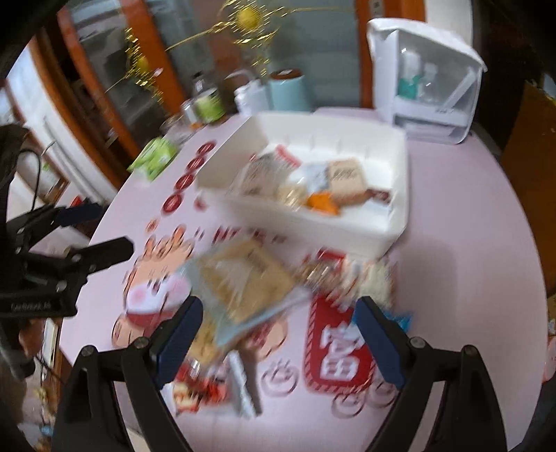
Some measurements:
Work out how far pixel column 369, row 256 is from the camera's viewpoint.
approx. 261mm
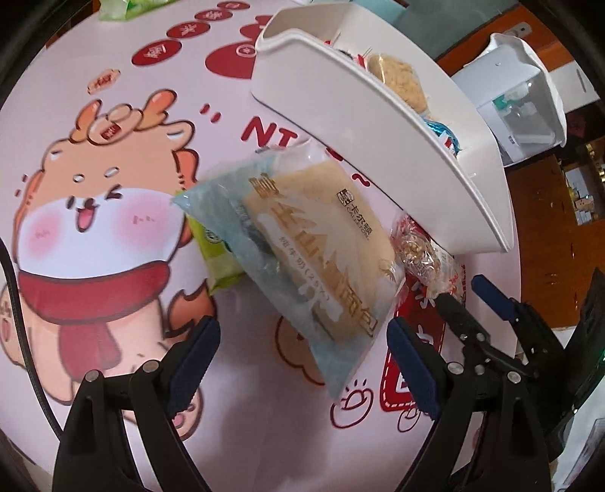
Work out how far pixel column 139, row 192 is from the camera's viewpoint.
approx. 125mm
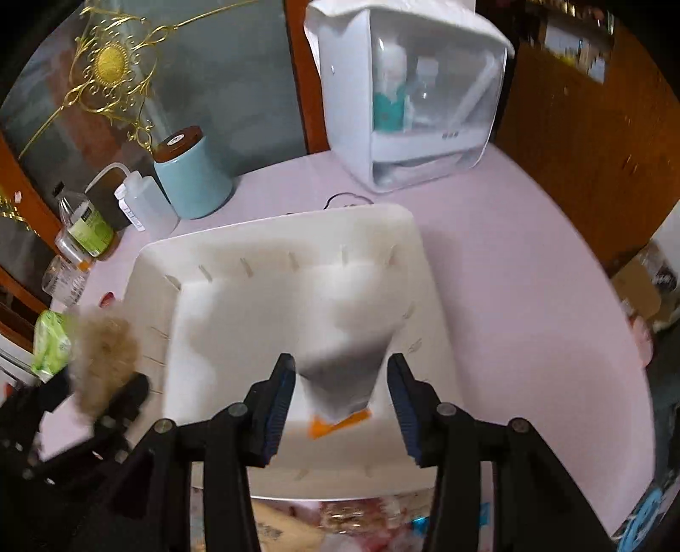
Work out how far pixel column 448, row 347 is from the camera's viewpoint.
approx. 166mm
